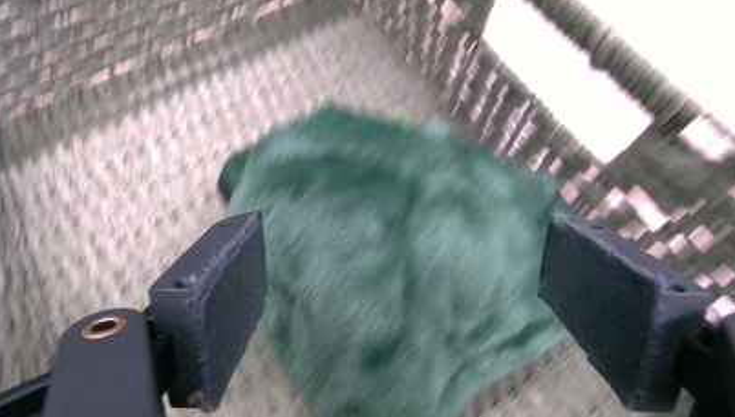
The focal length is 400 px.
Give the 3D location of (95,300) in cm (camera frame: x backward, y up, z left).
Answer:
(-20.7, -4.9, 14.3)

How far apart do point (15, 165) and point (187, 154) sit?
10.4 cm

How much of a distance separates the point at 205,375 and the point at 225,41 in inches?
10.26

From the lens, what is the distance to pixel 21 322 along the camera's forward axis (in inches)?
7.81

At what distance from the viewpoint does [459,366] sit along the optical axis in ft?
0.575

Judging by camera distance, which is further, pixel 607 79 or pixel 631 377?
pixel 607 79

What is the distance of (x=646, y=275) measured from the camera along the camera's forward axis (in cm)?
6.7

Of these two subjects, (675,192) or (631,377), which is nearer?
(631,377)

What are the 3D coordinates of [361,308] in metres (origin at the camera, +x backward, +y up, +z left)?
(-0.173, -0.043, 0.003)

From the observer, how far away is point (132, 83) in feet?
0.857

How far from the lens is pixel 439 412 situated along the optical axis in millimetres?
172

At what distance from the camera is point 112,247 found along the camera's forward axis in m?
0.219

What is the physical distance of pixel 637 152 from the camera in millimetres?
141

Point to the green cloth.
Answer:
(394, 275)

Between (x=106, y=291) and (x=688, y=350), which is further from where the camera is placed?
(x=106, y=291)

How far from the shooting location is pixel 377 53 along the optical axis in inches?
10.49

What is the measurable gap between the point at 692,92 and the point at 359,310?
0.454 feet

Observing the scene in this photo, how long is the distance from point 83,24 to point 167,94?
5.5cm
